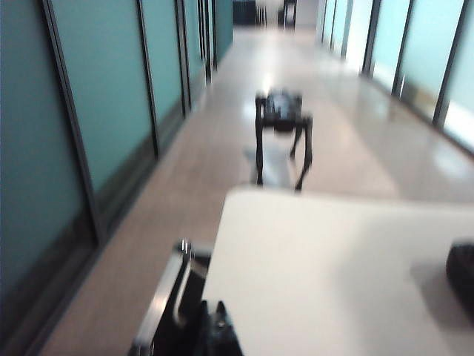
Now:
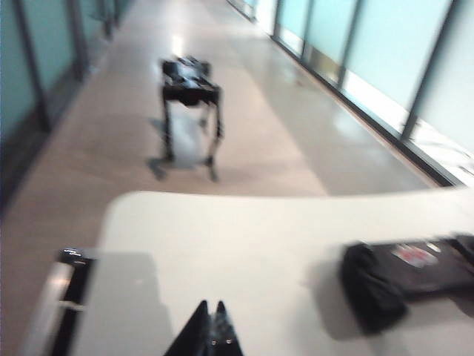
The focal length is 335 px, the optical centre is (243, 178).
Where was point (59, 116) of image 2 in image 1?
[166, 146]
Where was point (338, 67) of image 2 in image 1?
[436, 100]
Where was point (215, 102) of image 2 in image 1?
[306, 130]
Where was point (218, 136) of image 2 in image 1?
[307, 163]
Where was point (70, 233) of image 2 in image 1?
[171, 245]
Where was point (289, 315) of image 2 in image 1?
[395, 304]
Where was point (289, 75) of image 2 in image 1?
[381, 109]
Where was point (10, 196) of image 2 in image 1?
[125, 210]
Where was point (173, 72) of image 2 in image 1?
[267, 105]
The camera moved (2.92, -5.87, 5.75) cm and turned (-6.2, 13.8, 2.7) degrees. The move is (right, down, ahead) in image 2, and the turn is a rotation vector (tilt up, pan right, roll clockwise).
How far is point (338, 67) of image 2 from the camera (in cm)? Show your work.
Same point in image 1: (436, 100)
Lens distortion: small
Without the rotation = (436, 100) rotated by (6.2, -13.8, -2.7) degrees = (340, 64)
Disparity in y = 64 − 67 = -3 px, too small to triangulate
Depth ≈ 316.9 cm
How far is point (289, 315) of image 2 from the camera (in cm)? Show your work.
Same point in image 1: (395, 304)
Lens distortion: small
Without the rotation = (395, 304) rotated by (6.2, -13.8, -2.7) degrees = (307, 252)
Disparity in y = 252 − 315 = -63 px
Pixels from centre = 252 − 178 = 74 px
Depth = (focal length × move down − pixels from centre × move ahead) / disparity = (335 × (-5.87) − 74 × 5.75) / (-63) = (-1966.45 − 425.5) / (-63) = -2391.95 / (-63) = 38.0 cm
